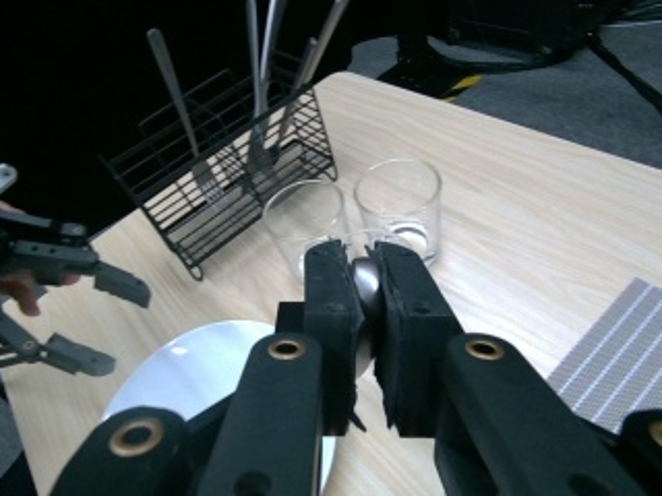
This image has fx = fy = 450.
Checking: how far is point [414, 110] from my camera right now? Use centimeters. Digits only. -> 60
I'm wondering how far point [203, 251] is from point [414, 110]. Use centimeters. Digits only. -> 33
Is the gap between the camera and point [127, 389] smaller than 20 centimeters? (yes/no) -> No
